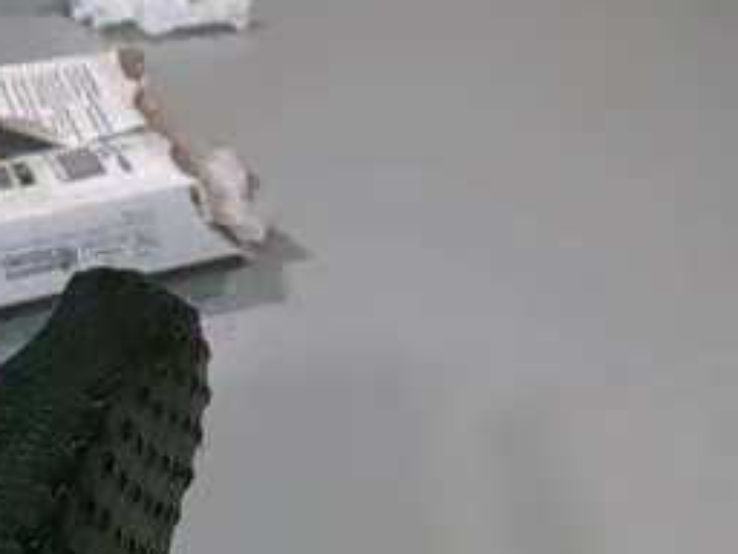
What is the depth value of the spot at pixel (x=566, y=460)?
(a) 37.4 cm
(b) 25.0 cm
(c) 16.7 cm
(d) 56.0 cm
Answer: (b) 25.0 cm
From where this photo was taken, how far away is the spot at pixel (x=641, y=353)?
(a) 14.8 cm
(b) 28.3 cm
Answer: (b) 28.3 cm
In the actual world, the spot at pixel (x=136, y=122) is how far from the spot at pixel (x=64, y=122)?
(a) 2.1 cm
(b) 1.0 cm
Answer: (a) 2.1 cm
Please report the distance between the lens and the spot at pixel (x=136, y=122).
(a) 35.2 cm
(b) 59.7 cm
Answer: (a) 35.2 cm
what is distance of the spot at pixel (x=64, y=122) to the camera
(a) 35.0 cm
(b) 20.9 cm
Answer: (a) 35.0 cm
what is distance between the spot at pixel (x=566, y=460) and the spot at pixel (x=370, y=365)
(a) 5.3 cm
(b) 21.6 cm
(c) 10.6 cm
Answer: (a) 5.3 cm
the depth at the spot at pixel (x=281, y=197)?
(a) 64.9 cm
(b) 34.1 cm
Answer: (b) 34.1 cm
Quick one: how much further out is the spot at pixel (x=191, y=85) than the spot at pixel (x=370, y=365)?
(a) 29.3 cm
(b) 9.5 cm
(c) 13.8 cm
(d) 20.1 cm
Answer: (c) 13.8 cm
